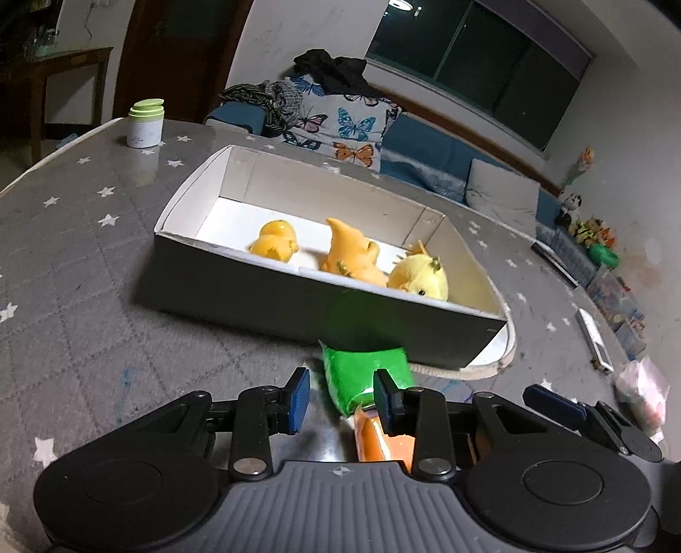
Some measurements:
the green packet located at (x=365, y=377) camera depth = 0.2 m
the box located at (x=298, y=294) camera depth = 0.2 m
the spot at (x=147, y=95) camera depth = 1.6 m
